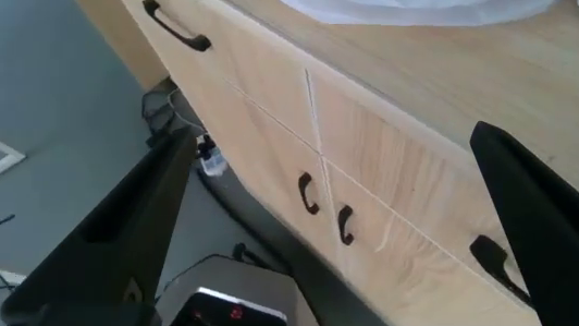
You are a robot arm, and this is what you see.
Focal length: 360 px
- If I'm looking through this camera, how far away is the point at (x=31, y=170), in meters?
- around 1.403 m
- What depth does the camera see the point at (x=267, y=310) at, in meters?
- around 0.805 m
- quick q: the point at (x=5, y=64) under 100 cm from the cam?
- no
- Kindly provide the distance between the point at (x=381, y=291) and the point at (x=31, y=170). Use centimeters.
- around 138.6 cm
